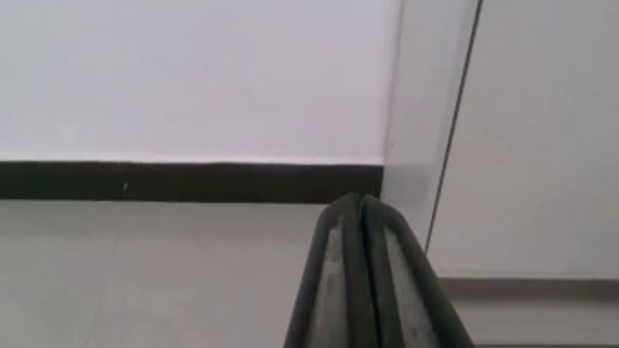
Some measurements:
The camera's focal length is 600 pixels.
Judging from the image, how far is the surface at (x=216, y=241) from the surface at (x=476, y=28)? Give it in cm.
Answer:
~41.3 cm
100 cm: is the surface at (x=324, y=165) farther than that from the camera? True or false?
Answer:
False
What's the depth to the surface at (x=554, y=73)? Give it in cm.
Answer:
~38.7 cm
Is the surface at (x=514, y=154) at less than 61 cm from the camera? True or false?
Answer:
True
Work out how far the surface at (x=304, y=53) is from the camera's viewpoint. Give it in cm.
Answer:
~62.3 cm
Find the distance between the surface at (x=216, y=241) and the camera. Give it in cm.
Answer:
~68.0 cm
